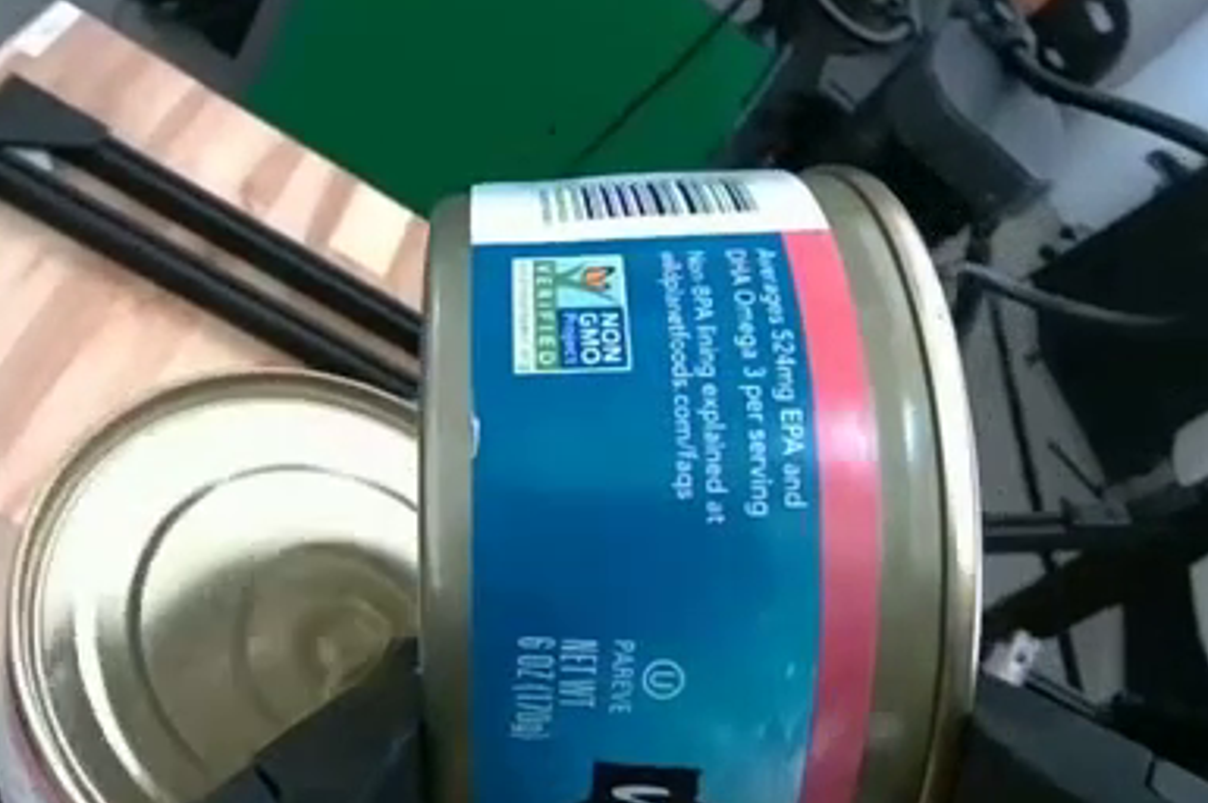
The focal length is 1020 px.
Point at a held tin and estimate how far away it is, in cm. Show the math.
Pixel: (698, 547)
Endpoints: (422, 545), (980, 545)
Span in pixels = 980 - 422 = 558 px
True span ≈ 4.6 cm
Depth = focal length · true span / span in pixels = 1020 · 4.6 / 558 = 8.4 cm
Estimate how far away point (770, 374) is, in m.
0.085
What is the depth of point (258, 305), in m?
0.585
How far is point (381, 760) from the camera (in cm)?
7.5
